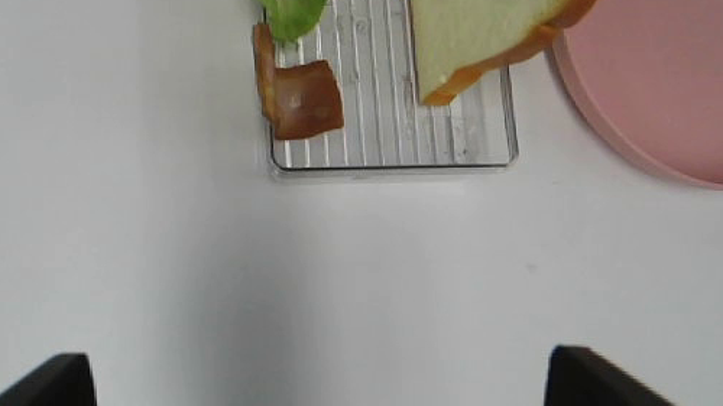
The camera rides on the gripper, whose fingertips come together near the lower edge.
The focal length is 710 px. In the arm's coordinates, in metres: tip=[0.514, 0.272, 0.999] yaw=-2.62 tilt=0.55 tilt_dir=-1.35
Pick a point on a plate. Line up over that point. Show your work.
Plate: pixel (673, 64)
Going straight down, the gripper lands at: (216, 347)
Offset right in the picture ≈ 0.285 m
Offset up in the picture ≈ 0.183 m
Picture right, in the arm's axes = (cos(yaw), sin(yaw)) = (cos(-2.62), sin(-2.62)) = (-0.867, -0.498)
Picture up, in the arm's axes = (-sin(yaw), cos(yaw)) = (0.498, -0.867)
Move = offset right · picture right + offset up · picture up = 0.285 · (-0.867, -0.498) + 0.183 · (0.498, -0.867) = (-0.156, -0.301) m
Target = tip + move = (0.514, 0.272) + (-0.156, -0.301) = (0.358, -0.029) m
Distance to move = √((-0.156)² + (-0.301)²) = 0.339 m
Lined up before the move (within 0.02 m)? 0.339 ≥ 0.02, so no
